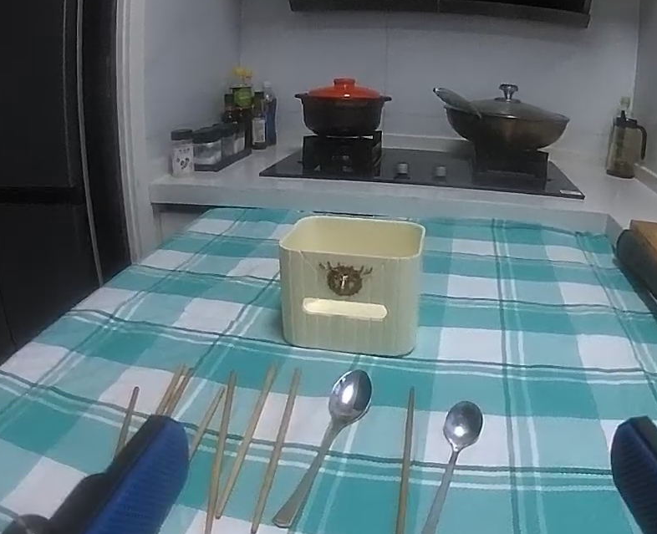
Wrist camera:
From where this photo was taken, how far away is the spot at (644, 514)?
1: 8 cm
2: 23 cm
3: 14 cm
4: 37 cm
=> 1
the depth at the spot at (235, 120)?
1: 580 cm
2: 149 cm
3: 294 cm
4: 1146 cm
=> 2
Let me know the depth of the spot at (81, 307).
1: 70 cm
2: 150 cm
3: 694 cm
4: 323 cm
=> 1
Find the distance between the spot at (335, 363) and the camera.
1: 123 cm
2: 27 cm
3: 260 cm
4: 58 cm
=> 4
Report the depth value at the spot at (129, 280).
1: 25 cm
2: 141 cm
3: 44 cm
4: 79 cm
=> 4
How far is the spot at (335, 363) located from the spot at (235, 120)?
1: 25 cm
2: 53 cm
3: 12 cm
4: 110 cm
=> 4
